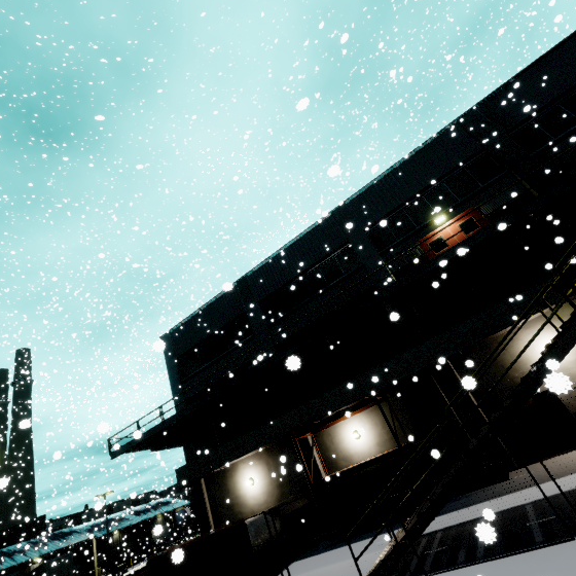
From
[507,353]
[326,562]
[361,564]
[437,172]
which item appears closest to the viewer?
[361,564]

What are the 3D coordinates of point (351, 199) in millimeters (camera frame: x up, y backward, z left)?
(5383, -20003, -3766)

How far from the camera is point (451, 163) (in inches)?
694

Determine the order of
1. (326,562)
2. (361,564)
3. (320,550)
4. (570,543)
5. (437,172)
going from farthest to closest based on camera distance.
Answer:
(437,172) > (320,550) > (326,562) > (361,564) > (570,543)

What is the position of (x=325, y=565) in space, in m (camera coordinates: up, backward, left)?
(-9.30, -11.18, -1.23)

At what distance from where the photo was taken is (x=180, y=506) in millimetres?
63822

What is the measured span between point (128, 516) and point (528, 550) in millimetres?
71787

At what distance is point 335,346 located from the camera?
1798 centimetres

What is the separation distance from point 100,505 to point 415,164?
64.9 feet

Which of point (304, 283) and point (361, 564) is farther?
point (304, 283)

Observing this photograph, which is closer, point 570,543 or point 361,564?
point 570,543

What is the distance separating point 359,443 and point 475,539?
327 inches

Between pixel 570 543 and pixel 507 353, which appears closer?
pixel 570 543

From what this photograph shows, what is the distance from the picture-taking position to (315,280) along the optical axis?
65.8ft

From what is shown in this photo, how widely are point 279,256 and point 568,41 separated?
58.8ft

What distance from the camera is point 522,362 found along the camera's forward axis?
14058 mm

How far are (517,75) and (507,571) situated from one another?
67.3 ft

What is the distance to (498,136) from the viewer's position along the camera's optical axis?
653 inches

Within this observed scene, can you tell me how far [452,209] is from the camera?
15.4 meters

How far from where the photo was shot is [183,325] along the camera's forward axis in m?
24.6

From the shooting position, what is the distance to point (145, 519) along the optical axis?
57.1 meters

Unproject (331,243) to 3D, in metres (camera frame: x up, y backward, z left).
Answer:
(2.72, -20.00, -2.59)

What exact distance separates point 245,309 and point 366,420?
32.9ft
